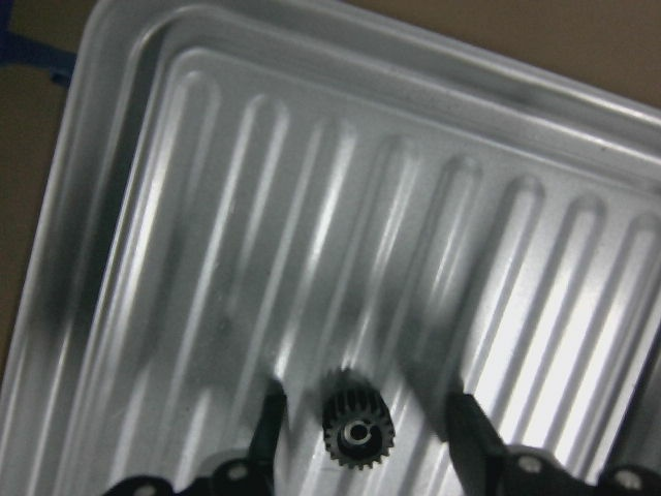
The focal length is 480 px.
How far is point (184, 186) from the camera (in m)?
0.142
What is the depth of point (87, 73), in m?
0.131
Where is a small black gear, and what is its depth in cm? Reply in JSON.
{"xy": [358, 429], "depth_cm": 14.5}
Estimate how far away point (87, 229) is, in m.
0.143
